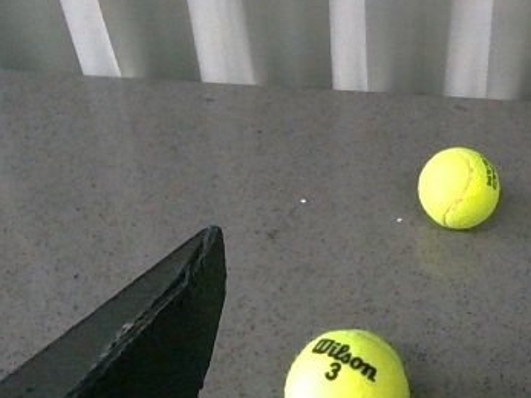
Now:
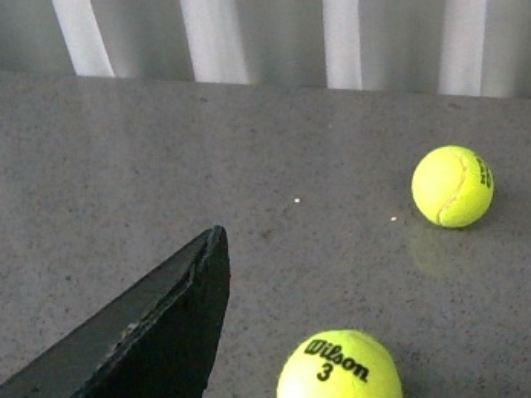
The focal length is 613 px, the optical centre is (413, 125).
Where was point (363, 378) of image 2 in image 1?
[371, 378]
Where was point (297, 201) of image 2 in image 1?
[303, 201]
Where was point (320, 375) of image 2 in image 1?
[328, 374]
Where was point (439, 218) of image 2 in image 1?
[446, 219]
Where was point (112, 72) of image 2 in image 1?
[119, 72]
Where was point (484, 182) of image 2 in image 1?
[490, 184]
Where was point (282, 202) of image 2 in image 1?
[288, 203]
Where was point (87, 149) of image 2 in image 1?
[95, 148]
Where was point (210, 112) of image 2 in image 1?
[216, 112]
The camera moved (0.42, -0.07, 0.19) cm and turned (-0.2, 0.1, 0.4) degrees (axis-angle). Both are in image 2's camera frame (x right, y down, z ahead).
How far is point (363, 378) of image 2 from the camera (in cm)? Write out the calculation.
In image 1: (371, 378)
Lens distortion: small
With the camera's turn undone = (371, 378) rotated by (0.2, -0.1, -0.4) degrees = (372, 376)
Shift in x = 372 - 363 = 9 px, too small to triangulate
Estimated depth ≈ 31.6 cm
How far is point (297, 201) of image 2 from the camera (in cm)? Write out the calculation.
In image 1: (303, 201)
Lens distortion: small
With the camera's turn undone = (303, 201) rotated by (0.2, -0.1, -0.4) degrees = (302, 200)
Shift in x = 302 - 297 = 5 px, too small to triangulate
Estimated depth ≈ 52.8 cm
